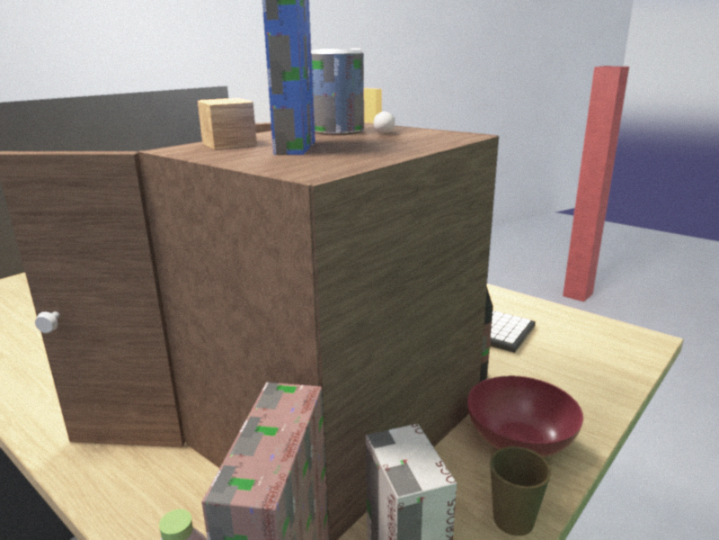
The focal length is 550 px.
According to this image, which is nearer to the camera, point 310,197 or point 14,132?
point 310,197

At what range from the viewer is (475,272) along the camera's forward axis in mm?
782

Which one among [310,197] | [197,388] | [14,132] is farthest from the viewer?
[14,132]

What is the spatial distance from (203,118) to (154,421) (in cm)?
43.7

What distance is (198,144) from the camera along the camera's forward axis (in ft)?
2.320

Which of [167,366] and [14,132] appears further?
[14,132]

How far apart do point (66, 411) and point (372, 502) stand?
49.0 cm

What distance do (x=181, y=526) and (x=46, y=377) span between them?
622 mm

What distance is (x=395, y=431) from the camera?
601mm

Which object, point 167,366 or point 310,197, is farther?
point 167,366

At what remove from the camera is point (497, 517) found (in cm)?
66.9

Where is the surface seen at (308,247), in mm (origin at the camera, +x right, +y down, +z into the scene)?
(-47, -21, 513)

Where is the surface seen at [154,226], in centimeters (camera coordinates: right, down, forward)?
(-25.8, -5.5, 69.1)

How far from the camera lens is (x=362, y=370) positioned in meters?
0.618

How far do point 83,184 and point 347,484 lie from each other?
0.481m

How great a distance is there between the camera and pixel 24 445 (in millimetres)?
826

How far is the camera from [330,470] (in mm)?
615

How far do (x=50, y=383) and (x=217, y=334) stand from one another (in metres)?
0.502

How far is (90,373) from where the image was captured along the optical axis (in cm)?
77.7

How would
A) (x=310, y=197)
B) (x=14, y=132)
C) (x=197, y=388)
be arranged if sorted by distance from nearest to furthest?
(x=310, y=197), (x=197, y=388), (x=14, y=132)

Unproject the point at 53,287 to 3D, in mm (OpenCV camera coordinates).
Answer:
(-405, 23, 729)

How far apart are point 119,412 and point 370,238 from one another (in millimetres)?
488

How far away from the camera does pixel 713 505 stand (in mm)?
1857
